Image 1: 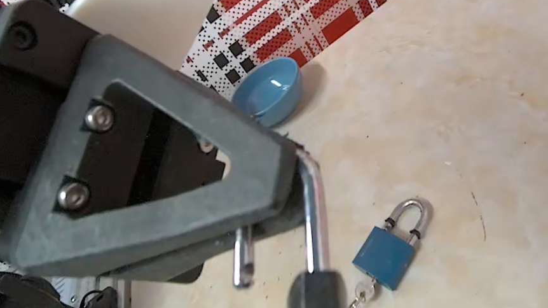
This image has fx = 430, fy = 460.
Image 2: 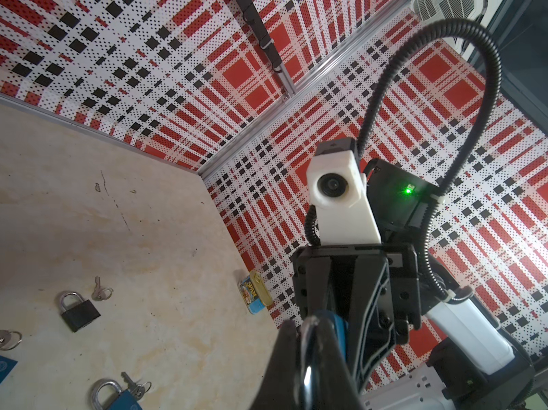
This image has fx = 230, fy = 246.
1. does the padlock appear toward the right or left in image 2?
Left.
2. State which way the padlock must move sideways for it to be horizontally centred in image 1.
Left.
